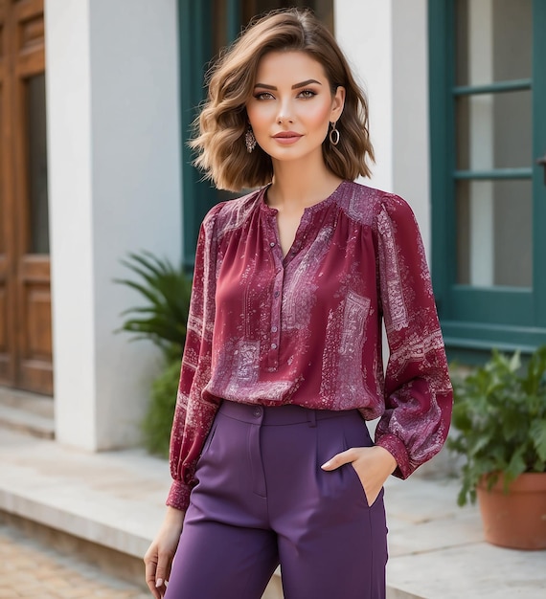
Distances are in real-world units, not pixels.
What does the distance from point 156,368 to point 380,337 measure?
434cm

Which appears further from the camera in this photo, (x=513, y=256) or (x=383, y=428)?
(x=513, y=256)

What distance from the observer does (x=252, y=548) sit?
2.14 metres

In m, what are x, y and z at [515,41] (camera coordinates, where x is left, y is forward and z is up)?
(-1.07, 5.02, 1.14)

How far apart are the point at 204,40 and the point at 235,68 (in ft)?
14.7

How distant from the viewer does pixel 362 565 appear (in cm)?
209

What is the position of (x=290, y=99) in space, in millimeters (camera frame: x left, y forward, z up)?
(-35, 2238, 392)

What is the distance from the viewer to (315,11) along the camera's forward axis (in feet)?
19.8

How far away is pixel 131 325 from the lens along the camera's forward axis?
20.0 ft

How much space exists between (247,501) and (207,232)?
576 mm

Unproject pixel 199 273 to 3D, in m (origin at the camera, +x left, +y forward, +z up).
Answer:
(0.15, 2.40, 0.06)

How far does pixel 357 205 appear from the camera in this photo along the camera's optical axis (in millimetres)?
2221

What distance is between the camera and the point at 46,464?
604 cm

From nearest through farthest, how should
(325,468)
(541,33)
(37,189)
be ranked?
(325,468)
(541,33)
(37,189)

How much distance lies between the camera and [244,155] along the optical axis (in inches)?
95.2

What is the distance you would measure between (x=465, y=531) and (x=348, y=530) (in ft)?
7.77

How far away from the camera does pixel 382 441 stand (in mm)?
2141

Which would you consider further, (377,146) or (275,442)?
(377,146)

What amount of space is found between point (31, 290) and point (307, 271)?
568 cm

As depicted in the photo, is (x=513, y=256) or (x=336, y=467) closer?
(x=336, y=467)

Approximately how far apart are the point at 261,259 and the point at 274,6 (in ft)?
14.2

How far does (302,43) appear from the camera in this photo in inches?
88.1

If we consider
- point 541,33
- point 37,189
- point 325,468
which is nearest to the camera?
point 325,468
